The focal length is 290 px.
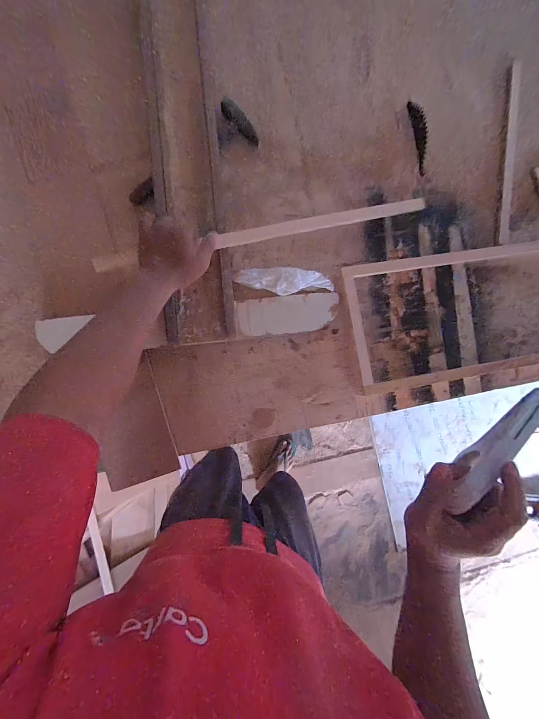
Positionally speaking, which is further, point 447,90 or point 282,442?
point 282,442

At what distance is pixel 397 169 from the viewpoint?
0.621m

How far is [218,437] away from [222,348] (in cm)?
16.7

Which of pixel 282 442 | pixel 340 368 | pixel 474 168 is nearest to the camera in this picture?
pixel 340 368

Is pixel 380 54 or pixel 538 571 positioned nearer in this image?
pixel 380 54

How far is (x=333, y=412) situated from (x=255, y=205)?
0.442 m

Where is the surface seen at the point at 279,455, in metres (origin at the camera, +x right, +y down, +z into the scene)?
(0.043, 0.418, 1.268)

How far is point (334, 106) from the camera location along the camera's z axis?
62.3 centimetres

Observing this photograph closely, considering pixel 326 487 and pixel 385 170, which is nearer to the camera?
pixel 385 170

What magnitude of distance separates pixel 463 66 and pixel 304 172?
41.0 centimetres

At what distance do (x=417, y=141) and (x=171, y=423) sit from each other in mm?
760

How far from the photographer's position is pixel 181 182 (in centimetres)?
53.2

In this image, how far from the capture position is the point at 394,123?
62.9 cm

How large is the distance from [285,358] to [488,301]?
1.458ft

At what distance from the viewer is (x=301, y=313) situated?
556mm

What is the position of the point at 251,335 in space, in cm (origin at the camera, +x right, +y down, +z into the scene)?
(-3.5, -4.5, 54.6)

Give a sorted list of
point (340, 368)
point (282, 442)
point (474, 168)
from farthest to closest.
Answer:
point (282, 442), point (474, 168), point (340, 368)

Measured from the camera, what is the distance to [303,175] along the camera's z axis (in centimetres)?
60.0

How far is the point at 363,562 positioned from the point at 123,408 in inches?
48.95

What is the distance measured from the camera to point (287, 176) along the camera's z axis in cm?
59.7

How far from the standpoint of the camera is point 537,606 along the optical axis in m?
1.267

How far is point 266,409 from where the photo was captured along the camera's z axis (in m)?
0.557

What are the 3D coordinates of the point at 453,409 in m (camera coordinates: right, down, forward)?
(0.847, 0.232, 1.338)
